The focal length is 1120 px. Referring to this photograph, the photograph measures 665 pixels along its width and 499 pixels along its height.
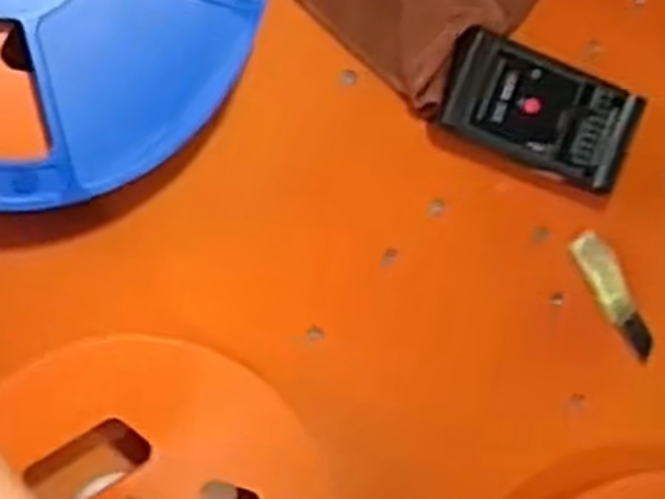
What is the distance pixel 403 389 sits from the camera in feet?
2.804

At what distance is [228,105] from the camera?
2.428ft

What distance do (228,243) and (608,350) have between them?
0.278 m

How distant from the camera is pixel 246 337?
810 mm

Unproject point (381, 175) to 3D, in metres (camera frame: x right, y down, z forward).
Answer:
(0.031, -0.051, 0.811)

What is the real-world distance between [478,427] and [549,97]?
234 millimetres

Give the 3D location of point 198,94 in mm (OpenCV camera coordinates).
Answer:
(-84, -96, 698)

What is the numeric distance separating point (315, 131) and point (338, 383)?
189mm

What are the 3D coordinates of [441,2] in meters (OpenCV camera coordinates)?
(0.068, -0.163, 0.780)

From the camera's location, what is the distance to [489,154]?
812mm

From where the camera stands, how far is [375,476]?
0.871 meters

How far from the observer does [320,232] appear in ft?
2.674

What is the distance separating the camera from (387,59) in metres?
0.785

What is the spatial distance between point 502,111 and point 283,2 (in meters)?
0.164

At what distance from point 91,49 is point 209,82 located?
77mm

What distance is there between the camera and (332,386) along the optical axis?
83.2 centimetres

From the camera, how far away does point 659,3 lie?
1.064 metres
